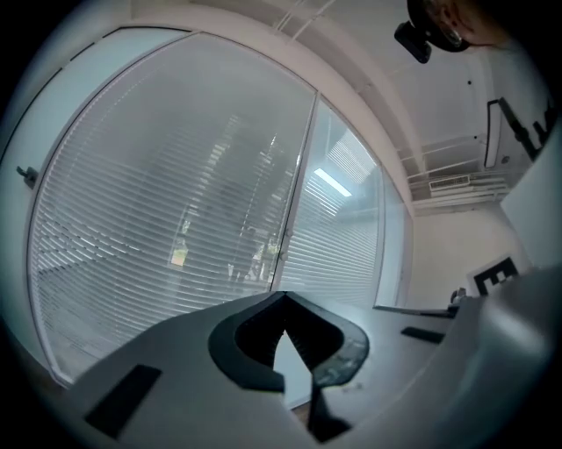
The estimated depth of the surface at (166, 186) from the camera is 367 mm.
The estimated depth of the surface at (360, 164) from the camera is 1058 mm.
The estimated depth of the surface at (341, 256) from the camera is 794 mm.
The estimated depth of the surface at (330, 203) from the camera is 779 mm.
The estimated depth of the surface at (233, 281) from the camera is 464 mm.
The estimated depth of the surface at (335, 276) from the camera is 756 mm.
